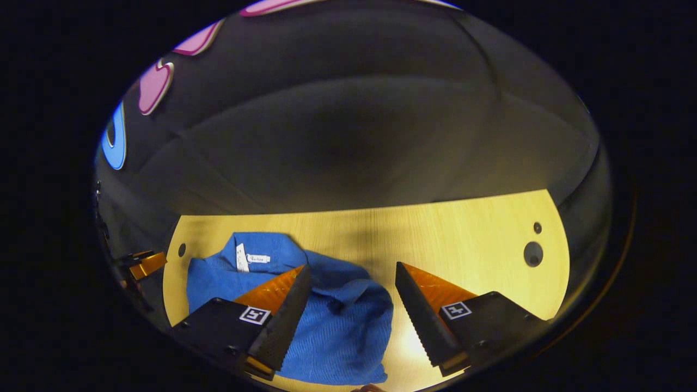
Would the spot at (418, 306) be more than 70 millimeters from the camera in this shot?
Yep
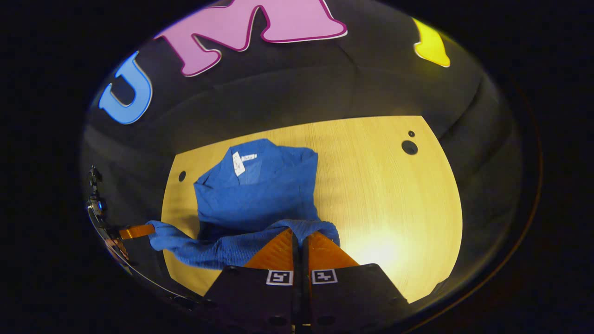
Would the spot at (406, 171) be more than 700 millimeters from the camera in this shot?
Nope
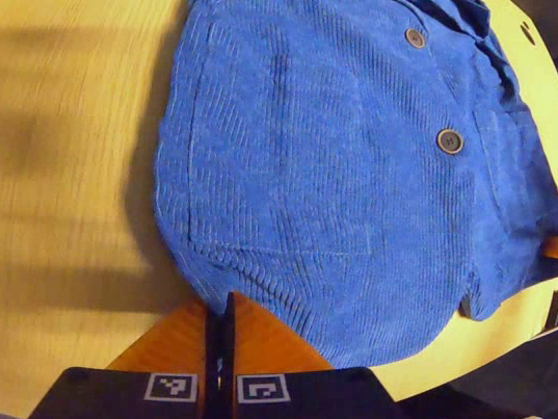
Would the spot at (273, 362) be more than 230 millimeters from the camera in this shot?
Nope
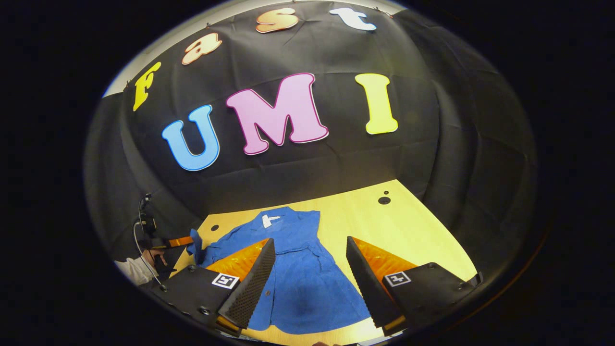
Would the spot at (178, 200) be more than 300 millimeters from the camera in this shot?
Yep
